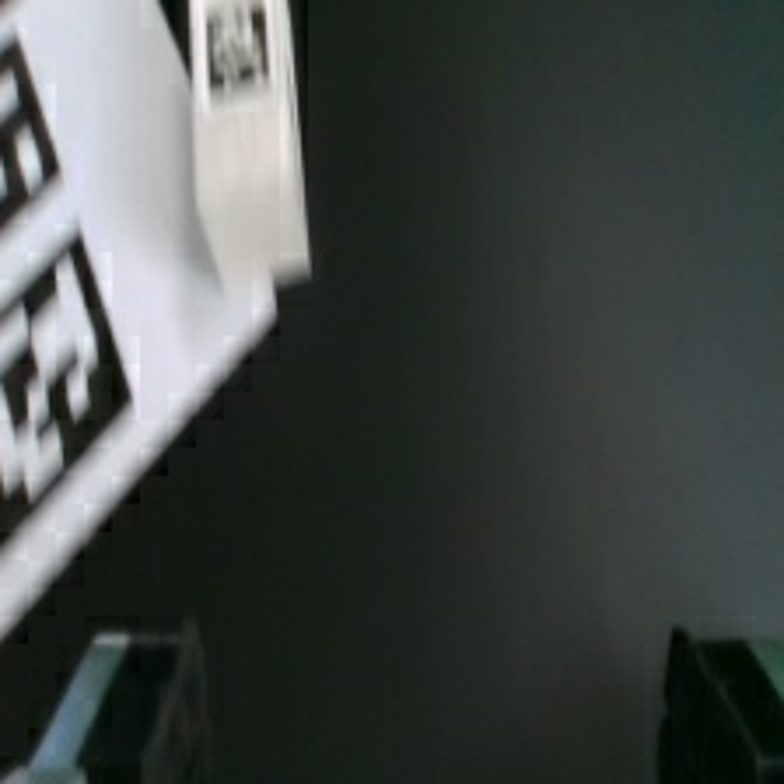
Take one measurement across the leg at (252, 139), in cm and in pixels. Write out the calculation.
Real size ~ 3.3 cm
Endpoints: (193, 145), (297, 136)
Size in pixels = sqrt((297 - 193)**2 + (145 - 136)**2) = 104 px
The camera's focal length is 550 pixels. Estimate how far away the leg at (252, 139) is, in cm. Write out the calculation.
Distance from the camera = focal length * real size / size in pixels = 550 * 3.3 / 104 = 17.5 cm
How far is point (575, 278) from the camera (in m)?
0.197
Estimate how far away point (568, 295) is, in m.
0.195
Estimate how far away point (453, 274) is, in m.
0.198
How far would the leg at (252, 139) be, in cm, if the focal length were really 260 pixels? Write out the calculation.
Distance from the camera = focal length * real size / size in pixels = 260 * 3.3 / 104 = 8.2 cm
